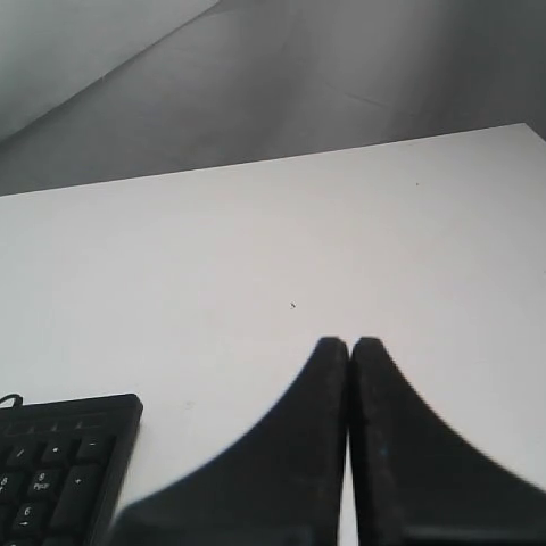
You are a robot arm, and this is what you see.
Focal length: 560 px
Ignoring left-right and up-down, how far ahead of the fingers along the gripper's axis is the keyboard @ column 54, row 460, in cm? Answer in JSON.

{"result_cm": 15.8}

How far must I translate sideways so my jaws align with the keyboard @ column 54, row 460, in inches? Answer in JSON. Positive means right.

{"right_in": -6.4}

